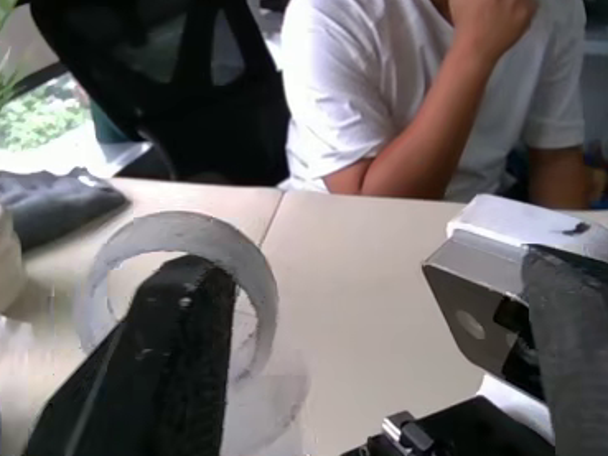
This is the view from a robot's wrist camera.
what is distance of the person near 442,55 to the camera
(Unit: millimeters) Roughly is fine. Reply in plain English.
The person near 442,55 is at a depth of 838 millimetres.
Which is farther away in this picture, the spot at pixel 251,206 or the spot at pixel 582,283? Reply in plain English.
Ranking the spot at pixel 251,206 and the spot at pixel 582,283 by depth, the farther comes out as the spot at pixel 251,206.
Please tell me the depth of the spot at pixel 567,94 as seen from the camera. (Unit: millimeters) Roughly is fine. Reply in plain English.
Measured from the camera, the spot at pixel 567,94 is 945 millimetres away.
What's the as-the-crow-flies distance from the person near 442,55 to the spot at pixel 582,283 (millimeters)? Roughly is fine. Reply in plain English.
The spot at pixel 582,283 lies at a distance from the person near 442,55 of about 800 millimetres.
